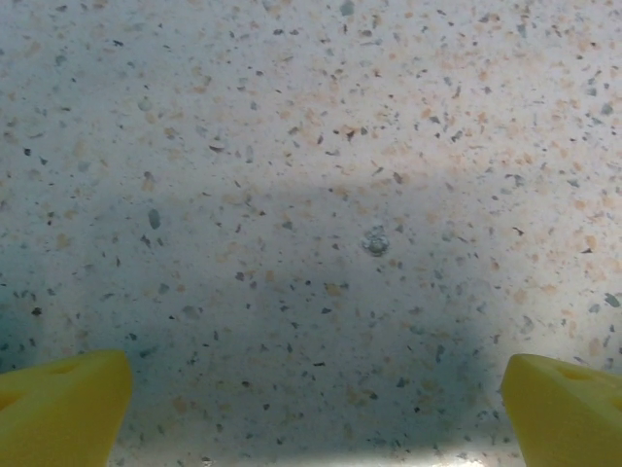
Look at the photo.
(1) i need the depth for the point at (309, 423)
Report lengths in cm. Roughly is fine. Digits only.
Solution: 11
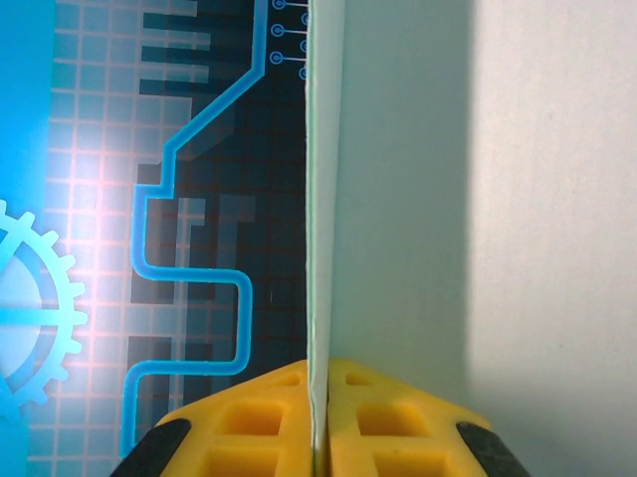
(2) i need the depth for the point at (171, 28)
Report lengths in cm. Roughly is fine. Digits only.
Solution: 49
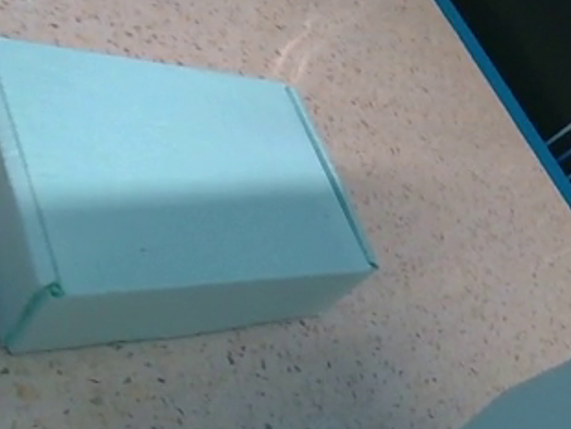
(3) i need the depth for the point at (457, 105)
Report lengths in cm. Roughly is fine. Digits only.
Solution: 56
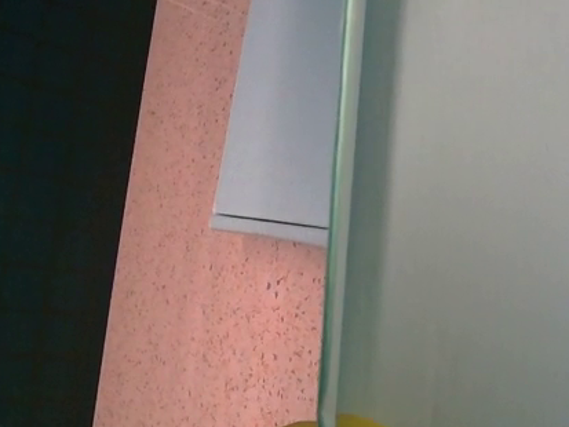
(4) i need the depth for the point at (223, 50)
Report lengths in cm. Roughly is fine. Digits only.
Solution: 39
